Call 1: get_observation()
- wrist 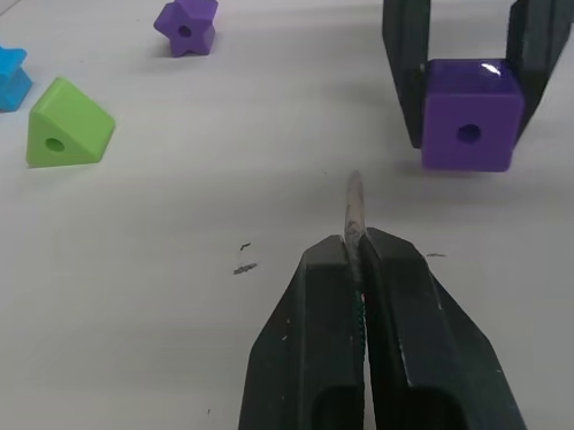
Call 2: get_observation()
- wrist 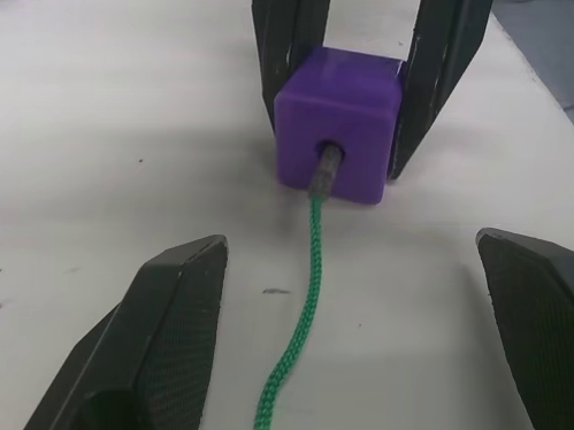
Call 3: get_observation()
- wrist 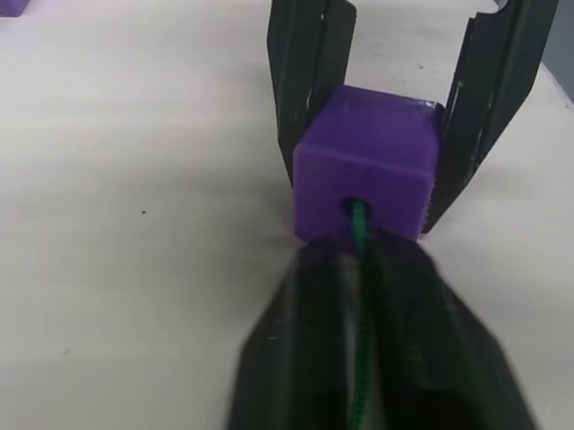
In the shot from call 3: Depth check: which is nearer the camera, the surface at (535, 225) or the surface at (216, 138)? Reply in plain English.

That's the surface at (535, 225).

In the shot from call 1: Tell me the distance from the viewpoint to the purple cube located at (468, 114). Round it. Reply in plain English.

I'd say 6 inches.

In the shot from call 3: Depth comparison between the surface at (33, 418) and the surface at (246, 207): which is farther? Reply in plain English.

The surface at (246, 207), it's more distant.

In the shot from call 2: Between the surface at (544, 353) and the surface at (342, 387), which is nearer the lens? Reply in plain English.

The surface at (544, 353) is closer.

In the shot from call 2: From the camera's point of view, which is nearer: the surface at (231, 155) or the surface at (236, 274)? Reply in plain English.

The surface at (236, 274), it seems.

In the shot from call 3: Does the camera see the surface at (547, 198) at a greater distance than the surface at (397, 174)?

yes

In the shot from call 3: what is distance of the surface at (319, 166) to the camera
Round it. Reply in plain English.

The camera is 4 inches from the surface at (319, 166).

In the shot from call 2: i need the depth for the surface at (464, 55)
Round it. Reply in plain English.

About 4 inches from the camera.

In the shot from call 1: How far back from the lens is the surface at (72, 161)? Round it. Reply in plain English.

It's about 8 inches away.

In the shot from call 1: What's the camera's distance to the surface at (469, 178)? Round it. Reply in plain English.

Approximately 7 inches.

